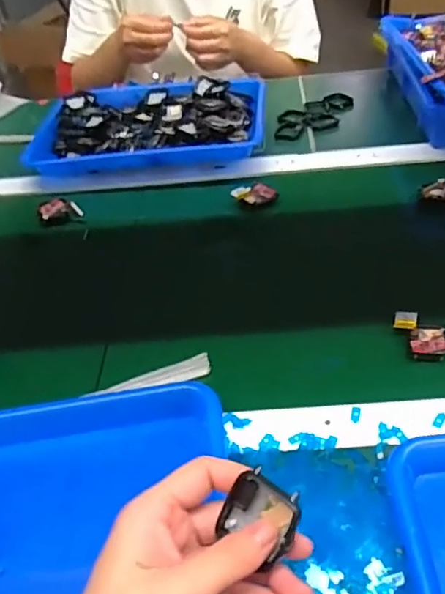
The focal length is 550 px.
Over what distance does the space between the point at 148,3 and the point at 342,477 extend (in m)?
0.952

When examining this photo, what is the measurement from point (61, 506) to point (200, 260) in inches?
14.24

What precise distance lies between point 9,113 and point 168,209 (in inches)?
16.31

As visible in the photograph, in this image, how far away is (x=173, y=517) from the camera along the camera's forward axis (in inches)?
10.33

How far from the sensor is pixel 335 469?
0.403 metres

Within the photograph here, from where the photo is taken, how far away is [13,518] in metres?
0.447

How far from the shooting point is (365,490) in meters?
0.386

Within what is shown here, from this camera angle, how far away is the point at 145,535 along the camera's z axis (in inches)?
9.81

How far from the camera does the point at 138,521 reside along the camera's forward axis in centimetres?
25.3

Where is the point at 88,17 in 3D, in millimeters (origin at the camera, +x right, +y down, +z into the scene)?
(-237, -499, 1060)

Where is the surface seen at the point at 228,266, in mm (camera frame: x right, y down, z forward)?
(9, -38, 726)

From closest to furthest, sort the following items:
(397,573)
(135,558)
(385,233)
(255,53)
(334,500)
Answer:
1. (135,558)
2. (397,573)
3. (334,500)
4. (385,233)
5. (255,53)

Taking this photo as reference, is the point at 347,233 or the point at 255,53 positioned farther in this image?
the point at 255,53

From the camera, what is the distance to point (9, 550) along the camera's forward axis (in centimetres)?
44.0

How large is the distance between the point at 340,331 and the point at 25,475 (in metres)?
0.310

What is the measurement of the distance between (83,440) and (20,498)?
6.9 cm

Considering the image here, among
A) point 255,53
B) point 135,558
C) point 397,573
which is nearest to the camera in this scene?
point 135,558

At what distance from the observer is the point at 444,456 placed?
37.6cm

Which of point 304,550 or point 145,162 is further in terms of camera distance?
point 145,162

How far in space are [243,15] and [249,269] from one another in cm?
54.6

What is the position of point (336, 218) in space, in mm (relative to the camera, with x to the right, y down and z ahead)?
(150, -101, 717)

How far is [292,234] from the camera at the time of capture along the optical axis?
725mm
